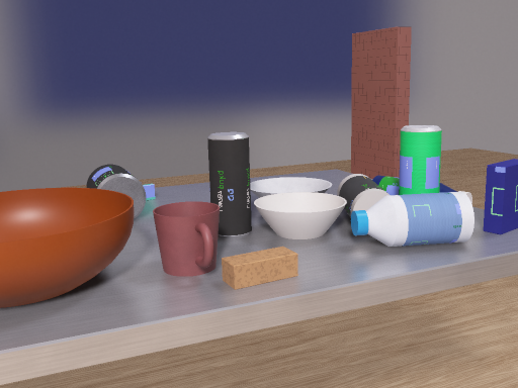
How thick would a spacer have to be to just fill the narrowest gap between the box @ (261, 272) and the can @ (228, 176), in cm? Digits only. 12.7
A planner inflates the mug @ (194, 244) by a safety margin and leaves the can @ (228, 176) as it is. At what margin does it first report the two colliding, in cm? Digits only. 7.3
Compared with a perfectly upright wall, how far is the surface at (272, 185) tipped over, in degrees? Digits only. 47
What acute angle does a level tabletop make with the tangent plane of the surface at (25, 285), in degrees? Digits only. 54
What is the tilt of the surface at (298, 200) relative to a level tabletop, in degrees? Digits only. 58
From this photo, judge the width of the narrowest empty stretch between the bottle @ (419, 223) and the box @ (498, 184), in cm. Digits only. 4.7
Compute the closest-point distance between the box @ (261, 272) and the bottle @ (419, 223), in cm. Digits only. 10.2
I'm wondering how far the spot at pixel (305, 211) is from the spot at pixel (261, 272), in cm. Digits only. 23.3
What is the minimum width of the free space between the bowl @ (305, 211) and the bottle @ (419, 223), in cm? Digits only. 2.2
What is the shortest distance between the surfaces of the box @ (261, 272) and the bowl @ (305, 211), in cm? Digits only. 8.1
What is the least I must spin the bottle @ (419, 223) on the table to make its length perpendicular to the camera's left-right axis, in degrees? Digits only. 83
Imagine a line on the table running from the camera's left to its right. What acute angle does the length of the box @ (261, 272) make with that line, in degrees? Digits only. 28
